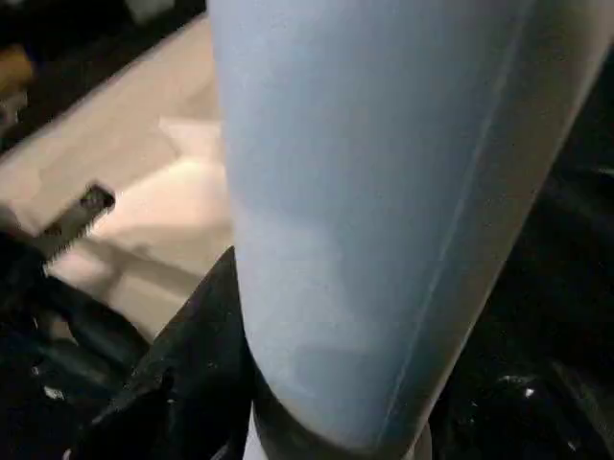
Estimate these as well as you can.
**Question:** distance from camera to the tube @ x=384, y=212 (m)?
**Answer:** ~0.05 metres

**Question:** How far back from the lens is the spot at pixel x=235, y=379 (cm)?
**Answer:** ~7 centimetres

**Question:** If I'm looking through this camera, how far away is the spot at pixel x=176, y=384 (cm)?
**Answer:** ~6 centimetres

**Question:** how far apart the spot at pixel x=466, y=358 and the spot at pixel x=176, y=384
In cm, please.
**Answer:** ~5 centimetres

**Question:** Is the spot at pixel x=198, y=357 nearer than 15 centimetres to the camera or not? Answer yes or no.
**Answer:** yes

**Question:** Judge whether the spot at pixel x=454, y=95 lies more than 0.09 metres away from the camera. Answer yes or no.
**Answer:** no

